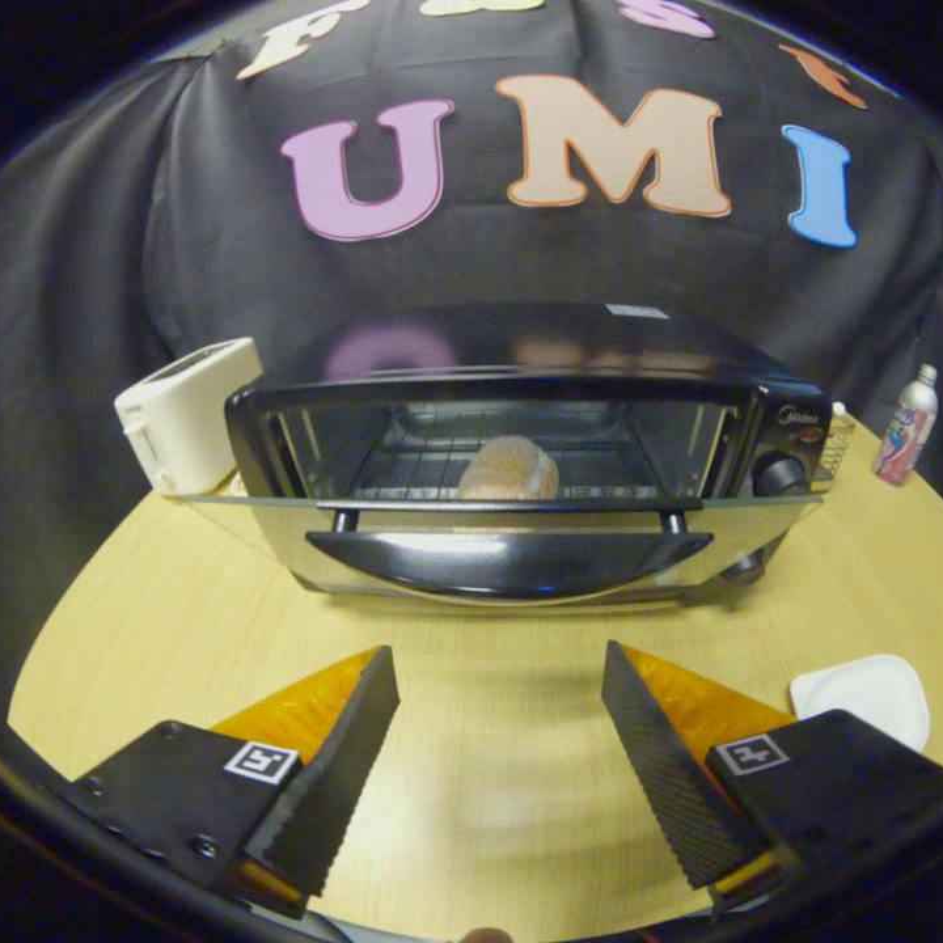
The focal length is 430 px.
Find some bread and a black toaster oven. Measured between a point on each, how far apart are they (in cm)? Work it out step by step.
Bread: at (511, 473), depth ≈ 25.9 cm
Black toaster oven: at (680, 430), depth ≈ 28.1 cm
Gap in the image plane ≈ 12.4 cm
Depth gap = 28.1 - 25.9 = 2.2 cm
Straight-line distance = √(gap in the image plane² + depth gap²) = √(12.4² + 2.2²) = 12.6 cm
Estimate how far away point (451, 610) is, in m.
0.31
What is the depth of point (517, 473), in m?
0.26
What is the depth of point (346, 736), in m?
0.08
